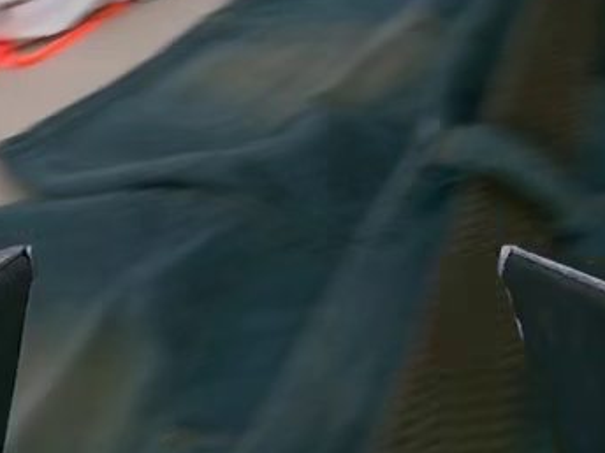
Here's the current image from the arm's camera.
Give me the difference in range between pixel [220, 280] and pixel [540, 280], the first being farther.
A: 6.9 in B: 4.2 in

A

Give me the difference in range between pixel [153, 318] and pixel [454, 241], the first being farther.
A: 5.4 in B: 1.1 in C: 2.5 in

C

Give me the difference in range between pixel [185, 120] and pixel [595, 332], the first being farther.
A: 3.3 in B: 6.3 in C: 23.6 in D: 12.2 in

D

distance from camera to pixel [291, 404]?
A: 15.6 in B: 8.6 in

B

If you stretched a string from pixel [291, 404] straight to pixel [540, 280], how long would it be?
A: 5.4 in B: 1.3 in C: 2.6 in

A

